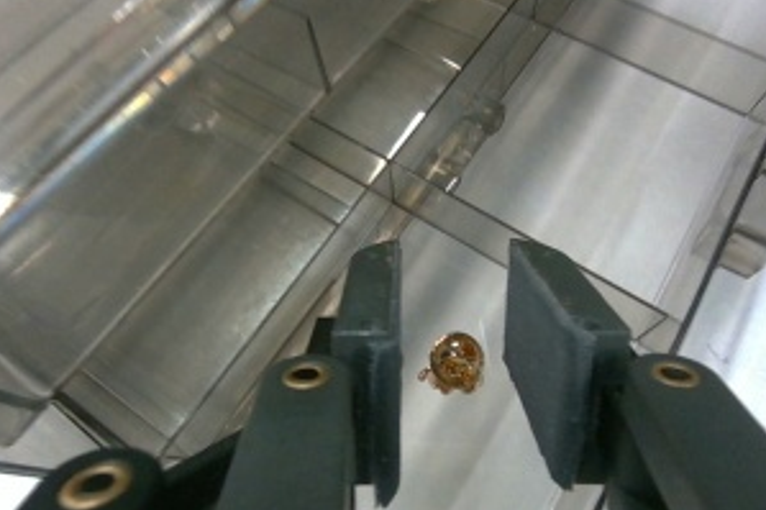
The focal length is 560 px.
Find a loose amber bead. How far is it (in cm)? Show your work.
Pixel: (457, 362)
Opposite edges: (431, 350), (480, 378)
Apparent size = sqrt((480 - 431)**2 + (378 - 350)**2) = 56 px
True size ~ 1.1 cm
Distance from the camera = focal length * true size / apparent size = 560 * 1.1 / 56 = 11.0 cm
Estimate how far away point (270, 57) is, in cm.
9.3
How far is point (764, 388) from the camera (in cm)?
14.7
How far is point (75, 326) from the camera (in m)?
0.082
